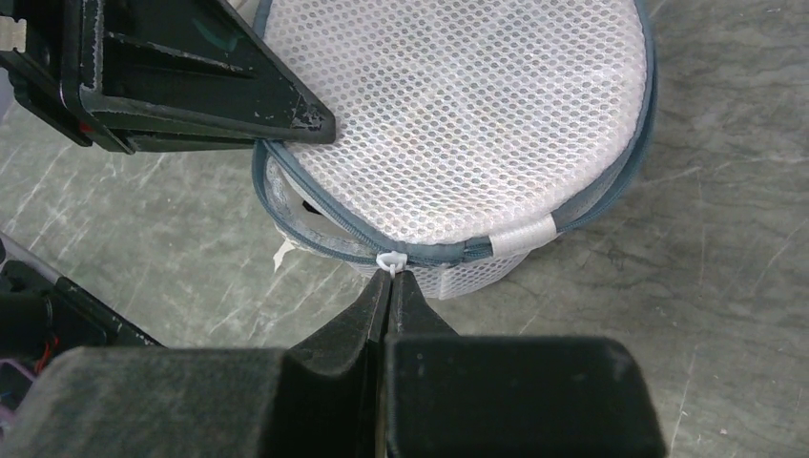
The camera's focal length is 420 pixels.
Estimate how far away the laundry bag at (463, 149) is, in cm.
16.8
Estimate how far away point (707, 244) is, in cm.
23.1
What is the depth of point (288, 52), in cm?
17.3
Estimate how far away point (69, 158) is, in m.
0.467
